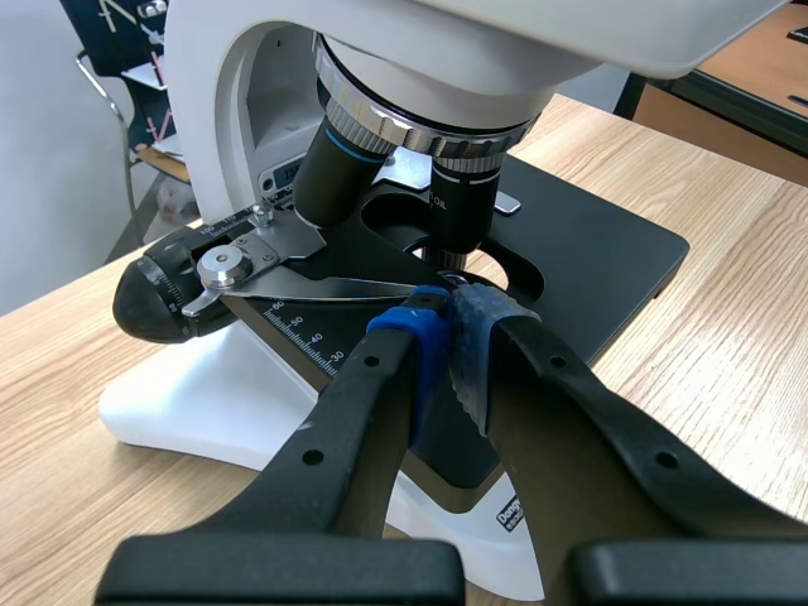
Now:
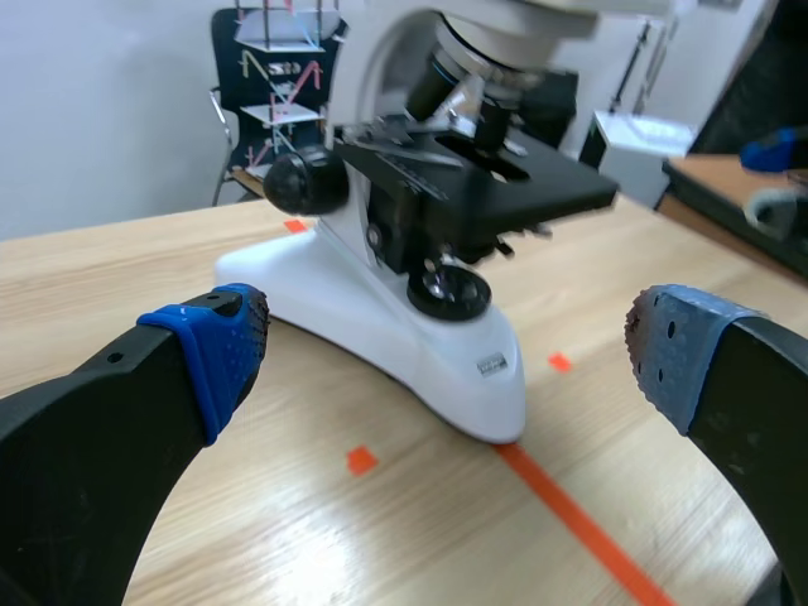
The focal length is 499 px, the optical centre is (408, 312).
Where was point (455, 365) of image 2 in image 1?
[464, 527]
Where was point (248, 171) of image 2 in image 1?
[155, 147]
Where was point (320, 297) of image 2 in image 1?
[253, 437]
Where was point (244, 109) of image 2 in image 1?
[126, 73]
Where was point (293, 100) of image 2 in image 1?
hidden
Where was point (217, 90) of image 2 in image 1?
[85, 55]
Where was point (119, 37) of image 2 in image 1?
out of view
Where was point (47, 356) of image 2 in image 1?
out of view
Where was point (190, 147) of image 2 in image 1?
[78, 130]
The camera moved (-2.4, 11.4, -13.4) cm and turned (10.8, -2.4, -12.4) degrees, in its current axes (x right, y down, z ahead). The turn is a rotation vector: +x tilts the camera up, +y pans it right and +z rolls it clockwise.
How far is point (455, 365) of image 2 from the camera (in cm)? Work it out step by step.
In image 1: (464, 527)
Lens distortion: small
Without the rotation = (464, 527) rotated by (-10.8, 2.4, 12.4) degrees = (429, 661)
Parallax in y = 661 - 365 = 296 px
Pixels from centre = 661 - 312 = 349 px
Depth = (focal length * move down - pixels from centre * move ahead) / parallax = (499 * 11.4 - 349 * (-13.4)) / 296 = (5688.6 - (-4676.6)) / 296 = 10365.2 / 296 = 35.0 cm
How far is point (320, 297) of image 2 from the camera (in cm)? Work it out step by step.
In image 1: (253, 437)
Lens distortion: small
Without the rotation = (253, 437) rotated by (-10.8, 2.4, 12.4) degrees = (232, 503)
Parallax in y = 503 - 297 = 206 px
Pixels from centre = 503 - 312 = 191 px
Depth = (focal length * move down - pixels from centre * move ahead) / parallax = (499 * 11.4 - 191 * (-13.4)) / 206 = (5688.6 - (-2559.4)) / 206 = 8248 / 206 = 40.0 cm
